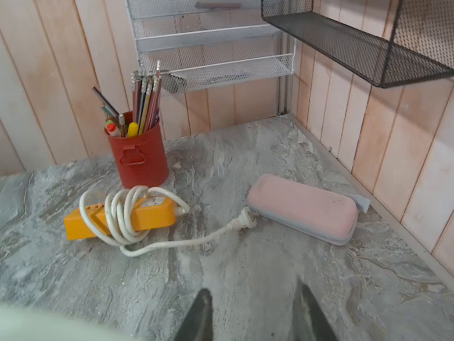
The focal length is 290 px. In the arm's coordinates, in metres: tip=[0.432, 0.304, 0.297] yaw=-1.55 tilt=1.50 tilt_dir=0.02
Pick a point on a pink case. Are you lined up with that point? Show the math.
Pink case: at (302, 207)
Going straight down, the gripper lands: below the image
Offset right in the image ≈ 0.067 m
Offset up in the image ≈ 0.292 m
Image right, in the arm's axes = (cos(yaw), sin(yaw)) = (cos(-1.55), sin(-1.55)) = (0.021, -1.000)
Image up, in the arm's axes = (-sin(yaw), cos(yaw)) = (1.000, 0.021)
Move = offset right × image right + offset up × image up = 0.067 × (0.021, -1.000) + 0.292 × (1.000, 0.021) = (0.293, -0.061) m
Goal = tip + move = (0.432, 0.304) + (0.293, -0.061) = (0.725, 0.243) m
Length of the move = √(0.293² + (-0.061)²) = 0.299 m
Lined up (within 0.02 m)? 0.299 ≥ 0.02, so no
